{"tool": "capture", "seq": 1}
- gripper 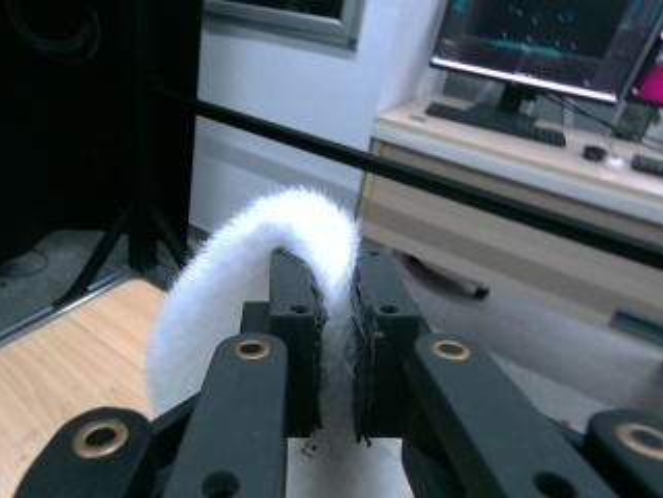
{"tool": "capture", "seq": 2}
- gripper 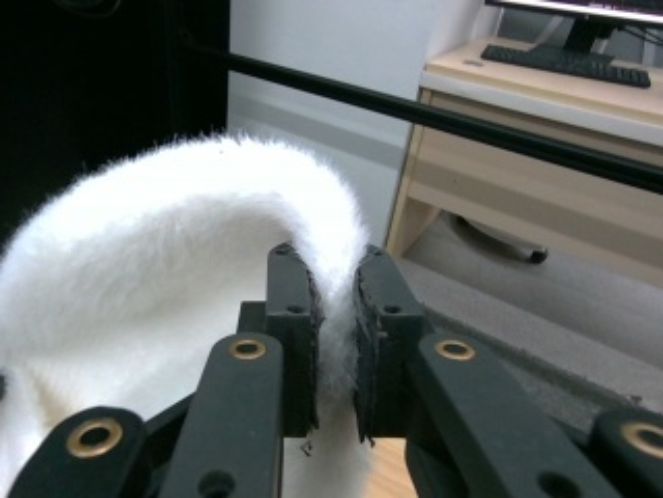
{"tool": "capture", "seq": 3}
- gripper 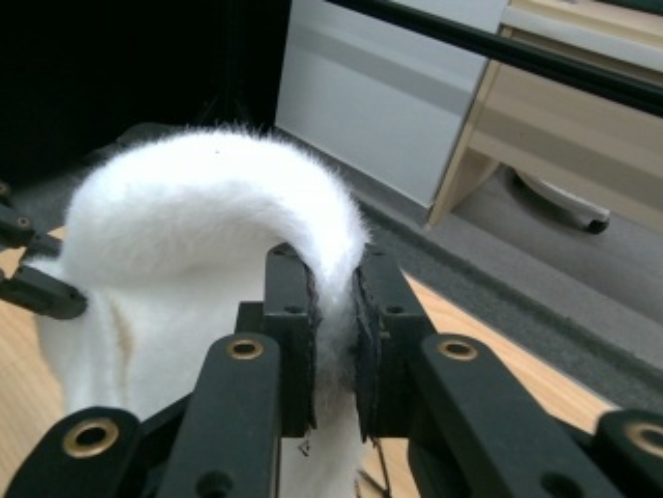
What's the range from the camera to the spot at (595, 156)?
Approximately 1.23 metres

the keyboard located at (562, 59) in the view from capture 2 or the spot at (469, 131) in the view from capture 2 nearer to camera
The spot at (469, 131) in the view from capture 2

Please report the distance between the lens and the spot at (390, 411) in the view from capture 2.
Approximately 0.08 metres

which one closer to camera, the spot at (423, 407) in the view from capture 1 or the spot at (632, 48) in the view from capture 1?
The spot at (423, 407) in the view from capture 1

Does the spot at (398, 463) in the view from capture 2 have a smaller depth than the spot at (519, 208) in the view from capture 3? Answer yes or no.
Yes

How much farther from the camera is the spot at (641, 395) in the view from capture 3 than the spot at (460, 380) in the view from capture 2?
1.19 metres

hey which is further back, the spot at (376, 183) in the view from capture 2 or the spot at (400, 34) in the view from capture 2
The spot at (376, 183) in the view from capture 2

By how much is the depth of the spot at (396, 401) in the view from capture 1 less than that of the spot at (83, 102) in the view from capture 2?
1.26 metres

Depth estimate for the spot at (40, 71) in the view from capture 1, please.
Approximately 1.25 metres

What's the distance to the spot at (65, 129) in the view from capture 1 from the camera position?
Approximately 1.41 metres

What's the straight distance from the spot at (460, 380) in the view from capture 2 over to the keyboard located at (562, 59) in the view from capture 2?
Approximately 1.55 metres

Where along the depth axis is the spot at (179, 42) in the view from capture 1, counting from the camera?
Approximately 1.30 metres

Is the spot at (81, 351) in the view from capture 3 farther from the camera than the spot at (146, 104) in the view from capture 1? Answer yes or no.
No

